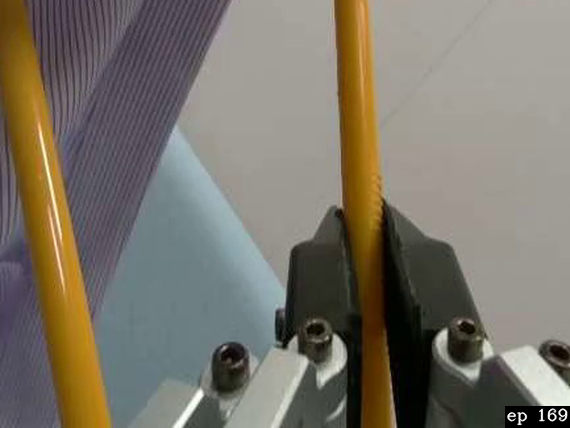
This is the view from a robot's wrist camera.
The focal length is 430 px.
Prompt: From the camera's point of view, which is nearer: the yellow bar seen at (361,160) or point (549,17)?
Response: The yellow bar seen at (361,160)

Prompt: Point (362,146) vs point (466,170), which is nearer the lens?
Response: Point (362,146)

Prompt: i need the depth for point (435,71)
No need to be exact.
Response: About 630 mm

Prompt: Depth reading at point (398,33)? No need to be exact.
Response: About 652 mm

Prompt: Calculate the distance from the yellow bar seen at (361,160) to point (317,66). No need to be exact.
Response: About 563 mm

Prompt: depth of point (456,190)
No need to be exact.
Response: About 588 mm

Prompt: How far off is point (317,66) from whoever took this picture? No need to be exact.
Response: About 665 mm

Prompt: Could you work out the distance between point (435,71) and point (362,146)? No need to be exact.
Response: About 563 mm

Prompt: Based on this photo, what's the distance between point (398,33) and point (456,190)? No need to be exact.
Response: About 204 mm

